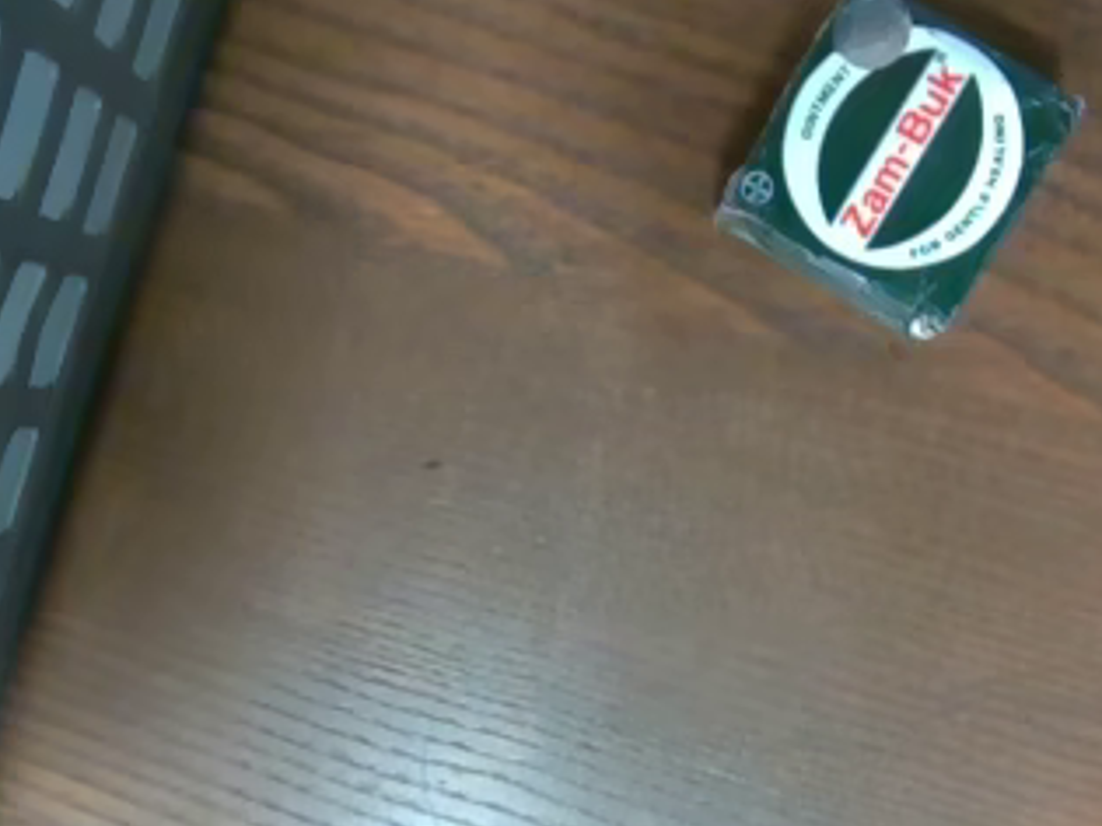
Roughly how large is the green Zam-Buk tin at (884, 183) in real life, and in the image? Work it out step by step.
Real size: about 6.3 cm
Opposite edges: (827, 278), (972, 38)
Apparent size = sqrt((972 - 827)^2 + (278 - 38)^2) = 280 px
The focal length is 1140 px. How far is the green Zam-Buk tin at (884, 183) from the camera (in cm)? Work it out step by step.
Distance from the camera = focal length * real size / apparent size = 1140 * 6.3 / 280 = 25.6 cm
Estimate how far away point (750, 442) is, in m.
0.299
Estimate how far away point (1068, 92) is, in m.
0.286
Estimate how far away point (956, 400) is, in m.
0.295
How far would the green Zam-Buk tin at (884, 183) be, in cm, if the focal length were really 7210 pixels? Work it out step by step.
Distance from the camera = focal length * real size / apparent size = 7210 * 6.3 / 280 = 162.2 cm
